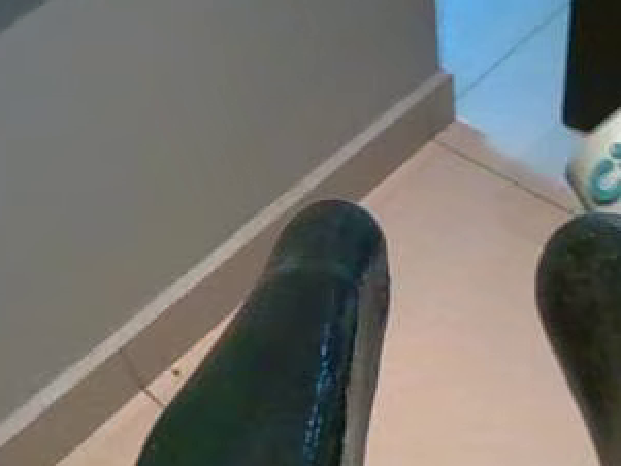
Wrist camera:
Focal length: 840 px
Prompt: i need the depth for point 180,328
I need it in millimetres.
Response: 999

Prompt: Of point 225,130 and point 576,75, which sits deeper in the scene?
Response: point 576,75

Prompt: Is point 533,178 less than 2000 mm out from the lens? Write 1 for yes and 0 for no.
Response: 1

